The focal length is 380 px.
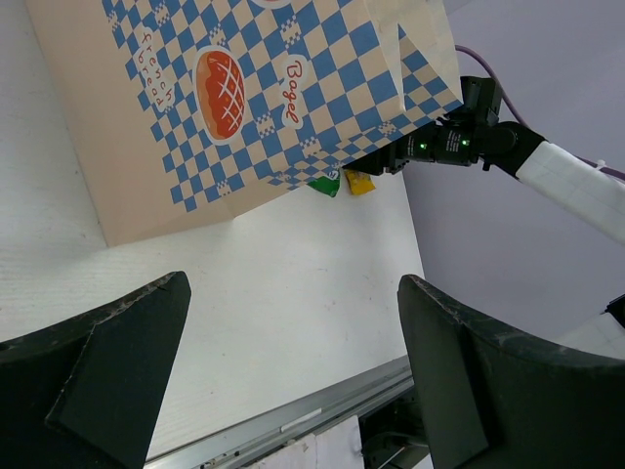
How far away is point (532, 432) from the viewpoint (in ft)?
0.207

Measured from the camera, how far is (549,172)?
459 mm

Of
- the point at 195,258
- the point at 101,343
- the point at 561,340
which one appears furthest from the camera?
the point at 561,340

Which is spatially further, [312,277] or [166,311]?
[312,277]

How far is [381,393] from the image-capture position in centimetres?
58.7

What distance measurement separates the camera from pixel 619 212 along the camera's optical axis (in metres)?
0.421

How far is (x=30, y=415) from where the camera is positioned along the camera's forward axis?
66mm

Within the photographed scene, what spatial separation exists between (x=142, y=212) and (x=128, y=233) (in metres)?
0.028

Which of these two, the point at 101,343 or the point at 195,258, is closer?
the point at 101,343

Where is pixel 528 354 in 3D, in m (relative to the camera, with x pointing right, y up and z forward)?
(0.041, -0.021, 0.070)

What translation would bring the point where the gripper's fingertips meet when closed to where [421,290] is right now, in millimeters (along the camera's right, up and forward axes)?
(42, 0, -28)

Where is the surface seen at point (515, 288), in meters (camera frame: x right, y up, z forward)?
(0.412, -0.099, 0.747)

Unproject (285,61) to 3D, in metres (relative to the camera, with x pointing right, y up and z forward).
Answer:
(-0.010, 0.093, 0.200)

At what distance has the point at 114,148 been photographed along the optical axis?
0.978ft

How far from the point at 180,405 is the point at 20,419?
314 mm

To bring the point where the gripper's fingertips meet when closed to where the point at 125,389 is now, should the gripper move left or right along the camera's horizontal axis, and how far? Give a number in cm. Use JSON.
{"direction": "left", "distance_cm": 4.2}

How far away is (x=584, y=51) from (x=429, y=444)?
2.793ft

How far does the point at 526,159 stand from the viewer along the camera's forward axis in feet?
1.550

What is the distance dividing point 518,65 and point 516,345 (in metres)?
0.866

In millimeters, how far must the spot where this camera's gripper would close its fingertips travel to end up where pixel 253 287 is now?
304

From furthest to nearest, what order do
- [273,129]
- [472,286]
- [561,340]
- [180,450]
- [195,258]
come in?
[472,286]
[561,340]
[195,258]
[180,450]
[273,129]

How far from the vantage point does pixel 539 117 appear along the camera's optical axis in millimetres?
733

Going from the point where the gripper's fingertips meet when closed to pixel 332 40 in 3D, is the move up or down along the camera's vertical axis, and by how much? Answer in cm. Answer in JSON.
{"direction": "up", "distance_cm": 11.1}

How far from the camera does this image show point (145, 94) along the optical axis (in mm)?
264

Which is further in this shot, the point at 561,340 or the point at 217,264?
the point at 561,340

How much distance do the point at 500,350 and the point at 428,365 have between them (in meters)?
0.042

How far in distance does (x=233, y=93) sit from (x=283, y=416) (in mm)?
358
